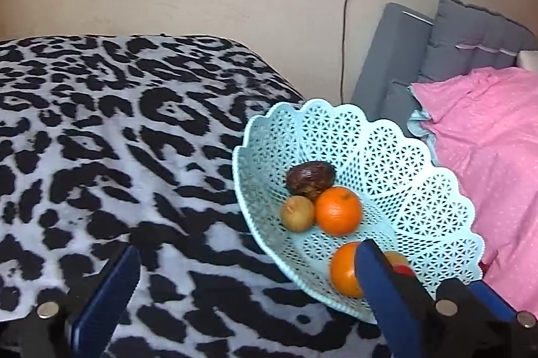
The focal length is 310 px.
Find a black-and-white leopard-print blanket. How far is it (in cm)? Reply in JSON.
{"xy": [5, 162], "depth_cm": 20.2}
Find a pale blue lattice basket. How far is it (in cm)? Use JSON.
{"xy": [418, 215], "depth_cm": 26.6}
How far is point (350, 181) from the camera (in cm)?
29.8
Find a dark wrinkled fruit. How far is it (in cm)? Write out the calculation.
Location: (310, 178)
Endpoints: (285, 180), (334, 180)
Apparent size = 334 − 285 = 49 px
Actual size ≈ 3.9 cm
Depth = focal length × actual size / apparent size = 310 × 3.9 / 49 = 24.7 cm
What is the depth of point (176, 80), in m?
0.367
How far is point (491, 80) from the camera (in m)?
0.944
